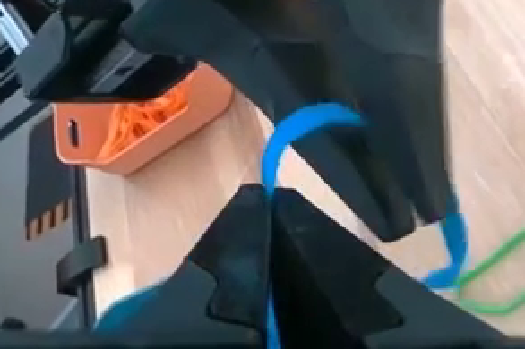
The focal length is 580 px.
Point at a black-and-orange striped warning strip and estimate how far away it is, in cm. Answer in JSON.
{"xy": [51, 219], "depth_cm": 190.6}
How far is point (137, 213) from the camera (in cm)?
47.8
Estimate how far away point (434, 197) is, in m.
0.121
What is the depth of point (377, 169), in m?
0.132
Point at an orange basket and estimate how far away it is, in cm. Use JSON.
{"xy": [142, 129], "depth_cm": 48.7}
